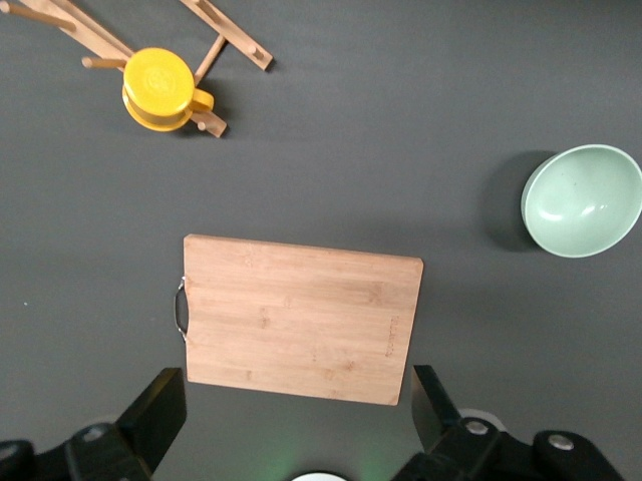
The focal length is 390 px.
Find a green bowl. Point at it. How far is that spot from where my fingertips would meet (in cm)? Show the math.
Where the fingertips would meet: pixel (299, 391), depth: about 16.4 cm
Green bowl: pixel (583, 195), depth: about 49.3 cm
Ahead = object depth - fingertip depth = 49.3 - 16.4 = 32.9 cm
Right of the fingertips: about 34.2 cm
Down from the fingertips: about -12.5 cm
Distance = sqrt(ahead^2 + right^2 + down^2) = sqrt(32.9^2 + 34.2^2 + (-12.5)^2) = 49.1 cm
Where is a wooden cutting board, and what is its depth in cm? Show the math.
Location: (291, 320)
Edge pixels: (189, 308), (410, 332)
Apparent size = sqrt((410 - 189)^2 + (332 - 308)^2) = 222 px
Physical size: about 32.6 cm
Distance from the camera = focal length * physical size / apparent size = 390 * 32.6 / 222 = 57.3 cm
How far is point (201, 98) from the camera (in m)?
0.429
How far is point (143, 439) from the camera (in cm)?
11.7
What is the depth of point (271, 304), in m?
0.561
